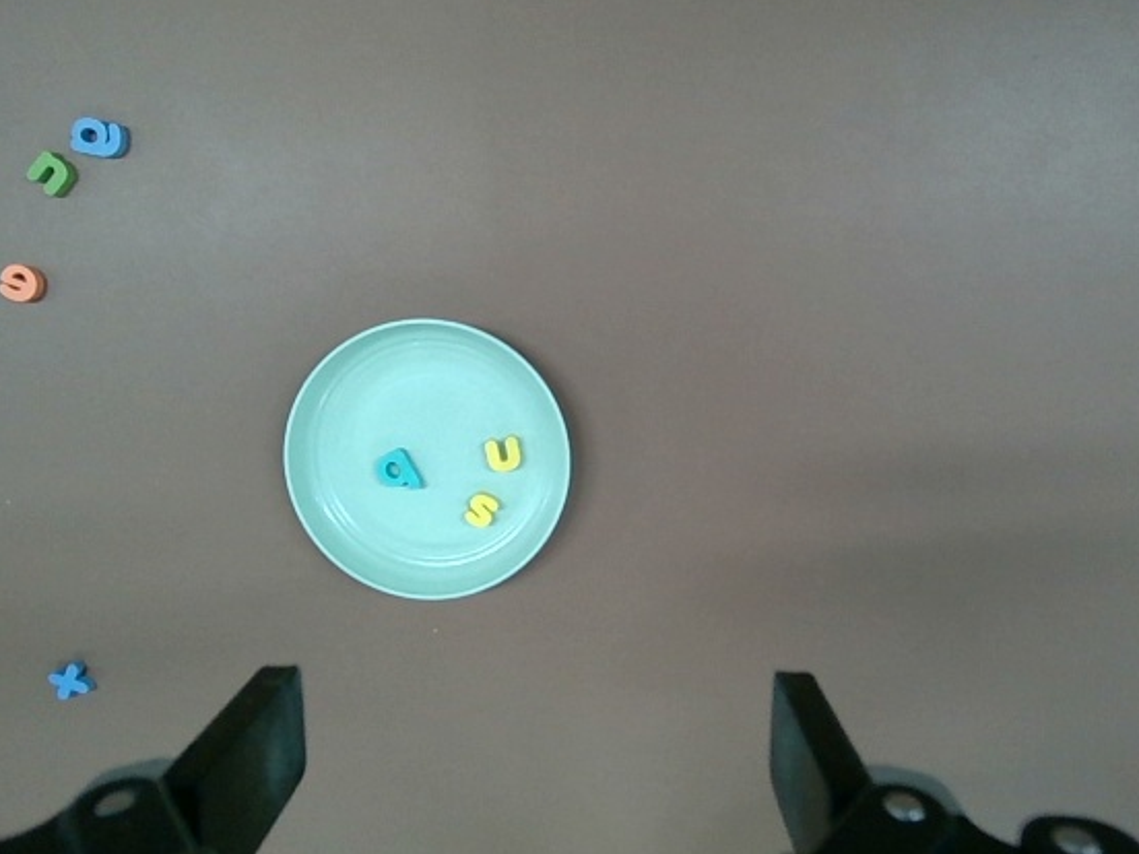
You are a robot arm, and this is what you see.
The true width of the round pale mint-green plate at pixel (x=434, y=390) is 19.6 centimeters.
From where the picture was taken, the round pale mint-green plate at pixel (x=434, y=390) is about 56.4 centimeters away.
